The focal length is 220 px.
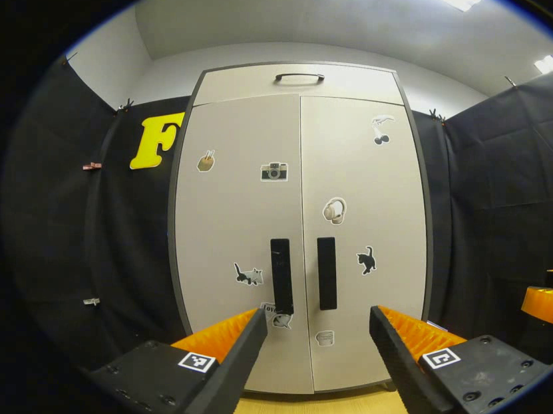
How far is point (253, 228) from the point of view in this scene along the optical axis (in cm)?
37.4

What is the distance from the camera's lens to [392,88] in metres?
0.382

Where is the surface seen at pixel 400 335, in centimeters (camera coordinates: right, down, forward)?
(6.4, 8.1, 8.1)

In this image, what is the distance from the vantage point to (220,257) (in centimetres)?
37.1

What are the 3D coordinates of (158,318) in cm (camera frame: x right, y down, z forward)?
(-55.7, 54.4, 71.5)

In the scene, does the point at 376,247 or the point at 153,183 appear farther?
the point at 153,183

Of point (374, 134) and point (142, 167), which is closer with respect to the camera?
point (374, 134)

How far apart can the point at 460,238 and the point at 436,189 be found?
0.355 meters

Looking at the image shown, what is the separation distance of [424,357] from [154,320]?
1.038 meters

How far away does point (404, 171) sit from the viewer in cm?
34.8

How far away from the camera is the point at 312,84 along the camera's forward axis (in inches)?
16.51

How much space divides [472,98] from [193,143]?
2.742 m

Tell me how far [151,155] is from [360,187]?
3.009 ft

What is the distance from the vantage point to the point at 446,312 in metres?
0.792

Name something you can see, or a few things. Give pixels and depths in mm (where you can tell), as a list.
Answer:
- shoe cabinet (300, 235)
- curved handle (299, 76): 424 mm

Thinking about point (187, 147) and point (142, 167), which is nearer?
point (187, 147)

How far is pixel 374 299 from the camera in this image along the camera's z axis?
0.326 meters

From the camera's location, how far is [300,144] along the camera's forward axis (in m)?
0.389
